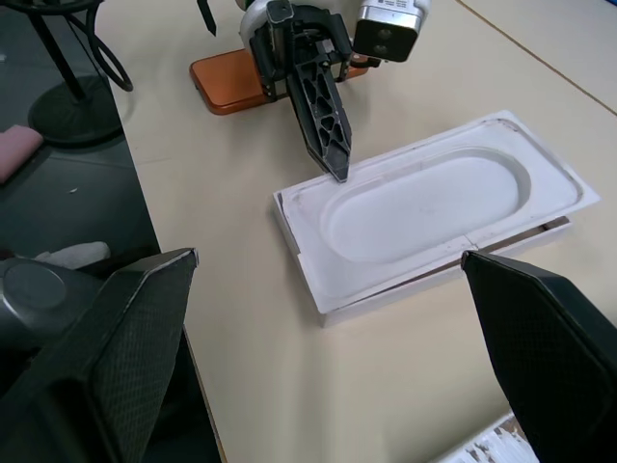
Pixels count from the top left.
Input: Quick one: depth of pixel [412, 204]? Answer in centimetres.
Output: Its depth is about 24.5 centimetres.
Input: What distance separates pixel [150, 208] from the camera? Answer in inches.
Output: Pixel [150, 208] sits about 11.0 inches away.
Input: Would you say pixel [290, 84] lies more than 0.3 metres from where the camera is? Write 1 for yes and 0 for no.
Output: 0
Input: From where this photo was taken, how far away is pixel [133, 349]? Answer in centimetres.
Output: Looks like 6.4 centimetres.
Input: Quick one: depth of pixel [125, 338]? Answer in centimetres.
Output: Depth: 6.1 centimetres.
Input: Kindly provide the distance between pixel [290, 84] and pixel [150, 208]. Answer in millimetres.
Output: 135 millimetres
